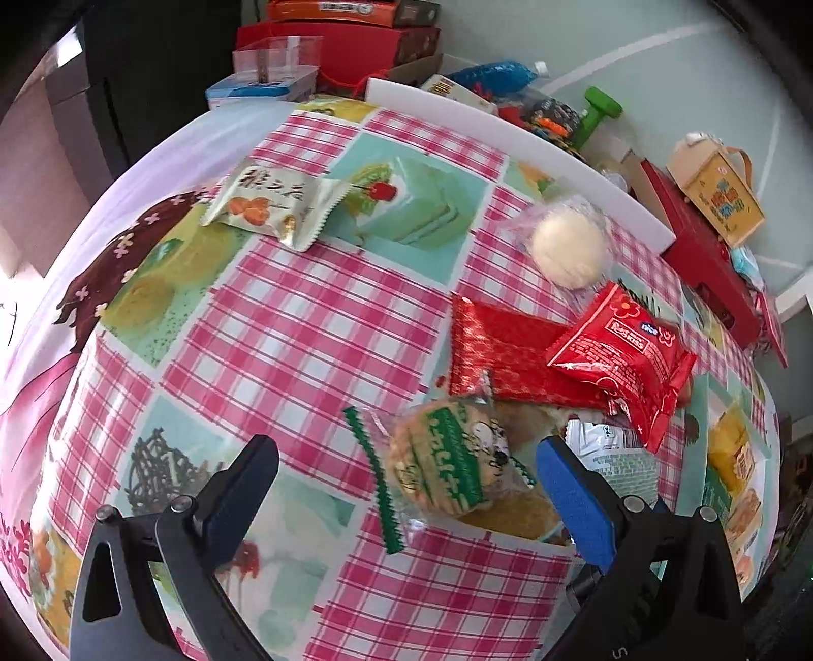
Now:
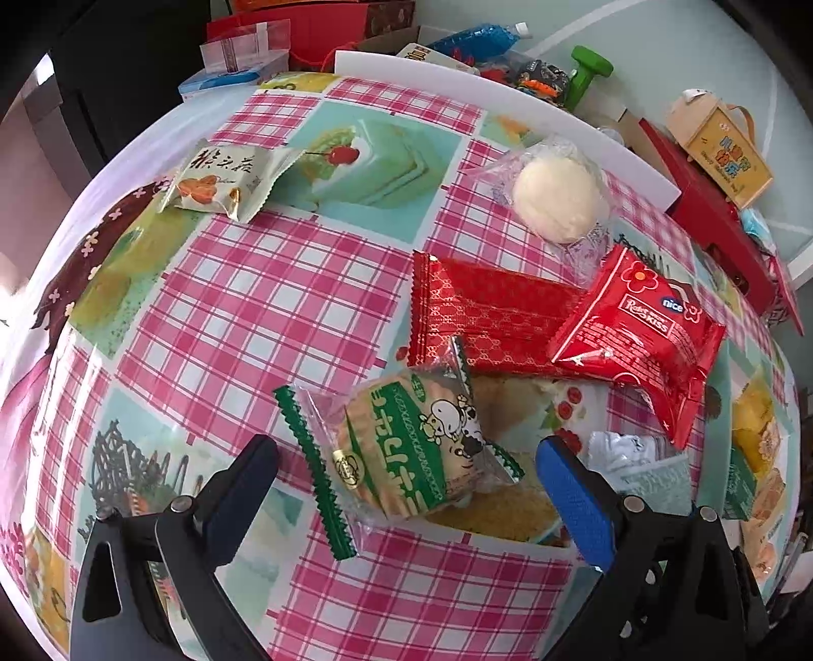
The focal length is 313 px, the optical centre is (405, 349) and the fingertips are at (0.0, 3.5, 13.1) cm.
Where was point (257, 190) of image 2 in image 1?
[308, 219]
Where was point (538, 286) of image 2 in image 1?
[549, 328]
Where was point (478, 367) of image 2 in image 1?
[502, 396]
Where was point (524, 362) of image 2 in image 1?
[537, 392]
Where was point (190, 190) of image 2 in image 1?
[241, 210]
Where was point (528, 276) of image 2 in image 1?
[542, 319]
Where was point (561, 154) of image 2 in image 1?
[576, 211]
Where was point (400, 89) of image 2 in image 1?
[433, 128]
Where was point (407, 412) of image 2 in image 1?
[454, 431]
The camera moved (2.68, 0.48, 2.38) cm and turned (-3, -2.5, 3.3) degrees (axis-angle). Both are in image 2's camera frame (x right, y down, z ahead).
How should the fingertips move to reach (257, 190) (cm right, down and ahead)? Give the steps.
Match in image 1: (308, 219)
Lens distortion: too large to triangulate
Depth by eye ~ 14.1 cm
Right of the camera ~ -8.1 cm
Down from the camera ~ -8.7 cm
From the fingertips = (right, down, depth) - fingertips = (-8.1, -8.7, 14.1) - (0.0, 3.5, 13.1) = (-8.1, -12.2, 1.0) cm
Between the fingers? no
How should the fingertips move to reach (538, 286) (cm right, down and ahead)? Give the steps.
Match in image 1: (549, 328)
Lens distortion: too large to triangulate
Depth by eye ~ 14.7 cm
Right of the camera ~ 6.8 cm
Down from the camera ~ -3.2 cm
From the fingertips = (right, down, depth) - fingertips = (6.8, -3.2, 14.7) - (0.0, 3.5, 13.1) = (6.8, -6.7, 1.6) cm
Between the fingers? no
